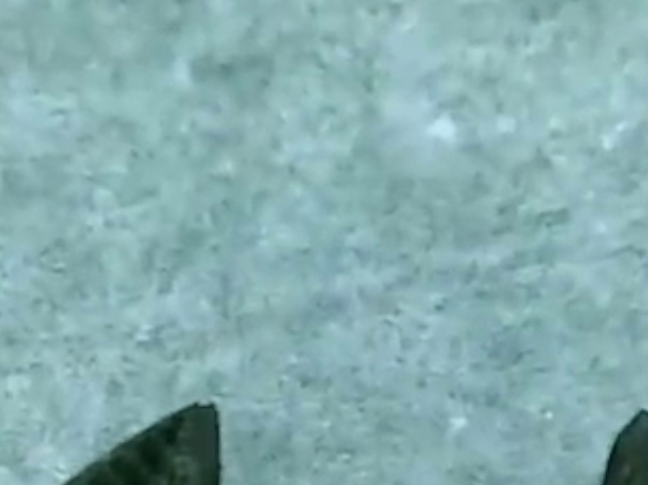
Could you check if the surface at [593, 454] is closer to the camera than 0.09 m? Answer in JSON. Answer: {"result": false}
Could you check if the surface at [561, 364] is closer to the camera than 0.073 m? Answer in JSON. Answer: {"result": false}
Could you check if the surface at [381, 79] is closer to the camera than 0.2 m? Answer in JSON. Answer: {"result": true}
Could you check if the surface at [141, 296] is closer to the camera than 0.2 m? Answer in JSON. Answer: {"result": true}
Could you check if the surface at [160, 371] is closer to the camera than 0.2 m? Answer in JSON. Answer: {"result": true}
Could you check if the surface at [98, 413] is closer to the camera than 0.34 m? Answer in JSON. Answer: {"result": true}
